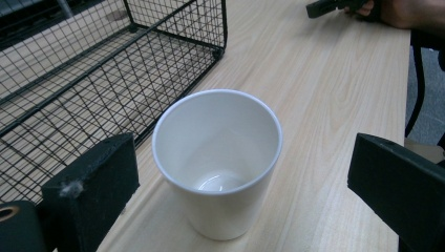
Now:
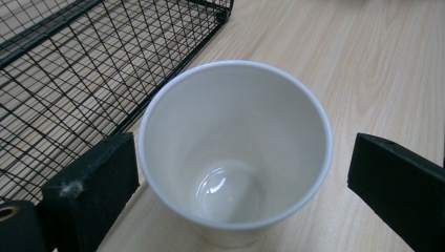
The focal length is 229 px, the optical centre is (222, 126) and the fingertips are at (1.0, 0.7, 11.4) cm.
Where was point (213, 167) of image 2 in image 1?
[209, 175]
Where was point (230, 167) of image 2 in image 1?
[222, 175]
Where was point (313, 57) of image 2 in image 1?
[294, 86]
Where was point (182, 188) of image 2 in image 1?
[183, 188]
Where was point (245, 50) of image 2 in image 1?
[236, 81]
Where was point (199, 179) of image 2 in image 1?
[198, 184]
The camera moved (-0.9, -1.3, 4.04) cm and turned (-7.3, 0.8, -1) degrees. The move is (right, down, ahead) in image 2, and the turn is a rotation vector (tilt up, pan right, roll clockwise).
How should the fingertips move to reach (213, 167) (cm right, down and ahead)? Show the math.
Match in image 1: (209, 175)
Lens distortion: small
Without the rotation = (209, 175) rotated by (7.3, -0.8, 1) degrees = (205, 145)
Shift in y = 145 - 167 = -22 px
Pixels from centre = 145 - 126 = 19 px
Depth = (focal length * move down - pixels from centre * move ahead) / shift = (229 * (-1.3) - 19 * 4.04) / (-22) = (-297.7 - 76.76) / (-22) = -374.46 / (-22) = 17.0 cm
Right of the camera = (x - centre x) * depth / focal length = (213 - 222) * 17.0 / 229 = -0.7 cm
Down from the camera = (y - centre y) * depth / focal length = (167 - 126) * 17.0 / 229 = 3.0 cm
Offset = (right, down, depth) - fingertips = (-0.7, 3.0, 17.0) - (1.0, 0.7, 11.4) = (-1.7, 2.3, 5.6) cm
If I closed now, would that point be between the fingertips? no
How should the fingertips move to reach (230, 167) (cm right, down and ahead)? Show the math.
Match in image 1: (222, 175)
Lens distortion: small
Without the rotation = (222, 175) rotated by (7.3, -0.8, 1) degrees = (218, 145)
Shift in y = 145 - 167 = -22 px
Pixels from centre = 145 - 126 = 19 px
Depth = (focal length * move down - pixels from centre * move ahead) / shift = (229 * (-1.3) - 19 * 4.04) / (-22) = (-297.7 - 76.76) / (-22) = -374.46 / (-22) = 17.0 cm
Right of the camera = (x - centre x) * depth / focal length = (230 - 222) * 17.0 / 229 = 0.6 cm
Down from the camera = (y - centre y) * depth / focal length = (167 - 126) * 17.0 / 229 = 3.0 cm
Offset = (right, down, depth) - fingertips = (0.6, 3.0, 17.0) - (1.0, 0.7, 11.4) = (-0.4, 2.3, 5.6) cm
If I closed now, would that point be between the fingertips? no
